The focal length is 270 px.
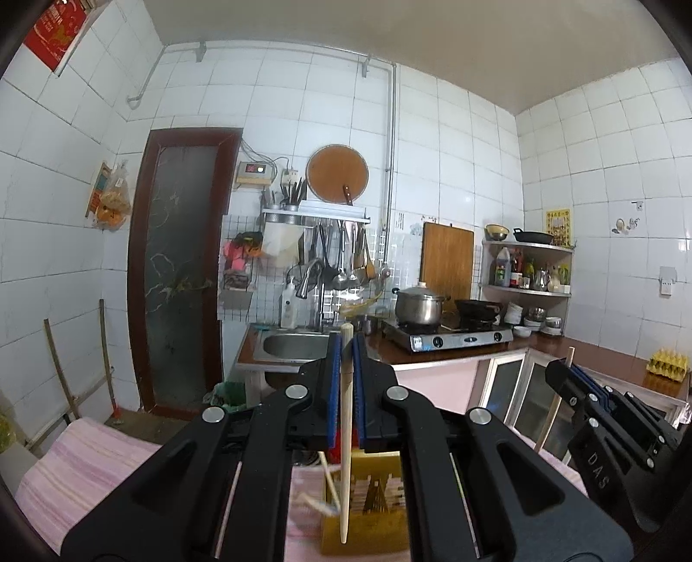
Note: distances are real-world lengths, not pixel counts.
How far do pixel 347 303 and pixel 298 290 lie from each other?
295 mm

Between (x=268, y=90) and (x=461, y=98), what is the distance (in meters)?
1.520

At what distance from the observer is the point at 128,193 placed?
117.8 centimetres

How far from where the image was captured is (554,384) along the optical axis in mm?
125

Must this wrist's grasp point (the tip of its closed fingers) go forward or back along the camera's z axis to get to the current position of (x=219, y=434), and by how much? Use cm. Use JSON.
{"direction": "back", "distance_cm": 7.6}

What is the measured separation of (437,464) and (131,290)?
1796 millimetres

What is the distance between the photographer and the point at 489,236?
1.791 metres

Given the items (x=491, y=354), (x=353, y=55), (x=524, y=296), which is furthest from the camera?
(x=524, y=296)

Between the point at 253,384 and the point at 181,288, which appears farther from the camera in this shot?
the point at 181,288

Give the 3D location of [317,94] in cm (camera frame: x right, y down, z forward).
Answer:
(-18.4, -116.7, 143.1)

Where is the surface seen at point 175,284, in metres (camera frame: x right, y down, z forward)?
(-0.996, 0.053, 1.335)

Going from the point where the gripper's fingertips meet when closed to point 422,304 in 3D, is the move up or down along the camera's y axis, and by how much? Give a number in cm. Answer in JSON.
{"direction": "down", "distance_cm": 10.5}

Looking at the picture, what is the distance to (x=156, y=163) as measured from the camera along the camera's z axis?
1.227 meters

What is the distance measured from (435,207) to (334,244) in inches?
29.52

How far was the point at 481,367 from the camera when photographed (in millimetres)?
1225

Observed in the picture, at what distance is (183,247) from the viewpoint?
1.331m

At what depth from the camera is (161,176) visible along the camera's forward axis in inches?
49.39

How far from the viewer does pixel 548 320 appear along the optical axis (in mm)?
1477

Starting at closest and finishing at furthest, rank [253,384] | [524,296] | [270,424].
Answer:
1. [270,424]
2. [253,384]
3. [524,296]

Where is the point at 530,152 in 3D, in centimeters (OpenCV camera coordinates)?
(165.2, -110.2, 179.1)

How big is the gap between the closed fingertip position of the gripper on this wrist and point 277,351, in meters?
1.024

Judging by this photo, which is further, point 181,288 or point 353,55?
point 353,55

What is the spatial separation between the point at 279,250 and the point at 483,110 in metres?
2.084

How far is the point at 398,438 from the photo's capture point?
6.3 cm

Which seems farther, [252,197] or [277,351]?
[252,197]

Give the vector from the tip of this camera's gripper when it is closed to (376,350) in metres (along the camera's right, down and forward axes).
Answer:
(0.140, 0.306, 1.054)

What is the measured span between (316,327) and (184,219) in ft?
3.257
